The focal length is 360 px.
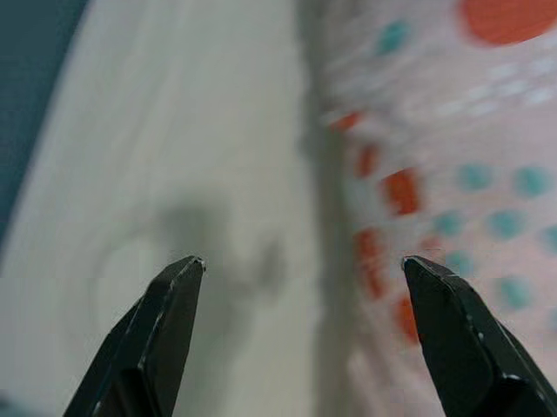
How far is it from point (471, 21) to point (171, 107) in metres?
0.250

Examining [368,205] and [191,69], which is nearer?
[368,205]

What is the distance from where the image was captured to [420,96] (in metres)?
0.207

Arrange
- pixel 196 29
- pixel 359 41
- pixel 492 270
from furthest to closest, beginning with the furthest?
pixel 196 29
pixel 359 41
pixel 492 270

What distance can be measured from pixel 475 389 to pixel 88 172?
0.331 m

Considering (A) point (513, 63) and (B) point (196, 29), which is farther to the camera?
(B) point (196, 29)

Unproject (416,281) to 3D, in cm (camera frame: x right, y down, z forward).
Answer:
(4.0, 2.2, 10.6)

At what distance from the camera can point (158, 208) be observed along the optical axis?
30.0 centimetres

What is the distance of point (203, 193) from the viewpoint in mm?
301

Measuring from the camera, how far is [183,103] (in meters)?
0.332

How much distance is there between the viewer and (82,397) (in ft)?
0.204

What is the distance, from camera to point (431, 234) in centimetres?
20.2

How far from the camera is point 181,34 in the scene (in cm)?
36.1

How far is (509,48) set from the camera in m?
0.179

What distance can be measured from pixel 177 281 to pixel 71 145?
30.0cm

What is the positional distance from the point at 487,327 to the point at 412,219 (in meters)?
0.141

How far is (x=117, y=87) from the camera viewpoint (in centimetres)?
34.5

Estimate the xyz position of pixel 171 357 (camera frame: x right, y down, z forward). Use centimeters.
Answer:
(-2.6, 3.5, 8.1)

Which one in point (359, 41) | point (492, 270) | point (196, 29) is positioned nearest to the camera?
point (492, 270)

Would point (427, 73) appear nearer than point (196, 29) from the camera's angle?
Yes

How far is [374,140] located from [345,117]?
0.043 meters

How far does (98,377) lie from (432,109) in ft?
0.652

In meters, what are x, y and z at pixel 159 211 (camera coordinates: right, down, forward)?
(-0.104, 0.004, 0.299)
